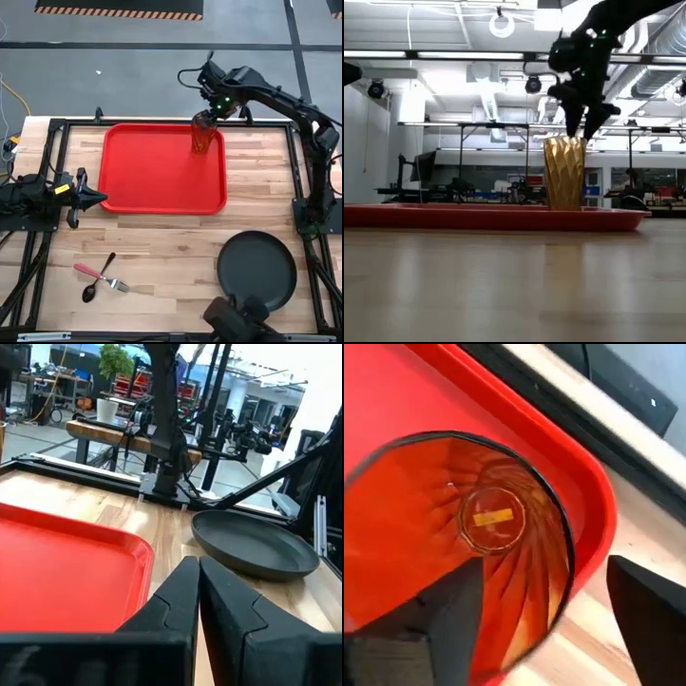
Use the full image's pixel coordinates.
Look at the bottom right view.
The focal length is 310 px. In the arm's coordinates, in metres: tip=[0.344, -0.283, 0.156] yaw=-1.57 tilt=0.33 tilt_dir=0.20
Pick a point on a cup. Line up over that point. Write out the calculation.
Cup: pixel (452, 538)
Spot straight below the gripper: (544, 528)
Offset right in the image ≈ -0.079 m
Offset up in the image ≈ -0.009 m
Image right, in the arm's axes = (cos(yaw), sin(yaw)) = (cos(-1.57), sin(-1.57)) = (0.001, -1.000)
Image up, in the arm's axes = (-sin(yaw), cos(yaw)) = (1.000, 0.001)
Move = offset right · image right + offset up · image up = -0.079 · (0.001, -1.000) + (-0.009) · (1.000, 0.001) = (-0.009, 0.079) m
New position = tip + move = (0.344, -0.283) + (-0.009, 0.079) = (0.335, -0.204) m
Distance to move = √((-0.009)² + 0.079²) = 0.080 m
Already lined up (within 0.02 m)? 0.080 ≥ 0.02, so no
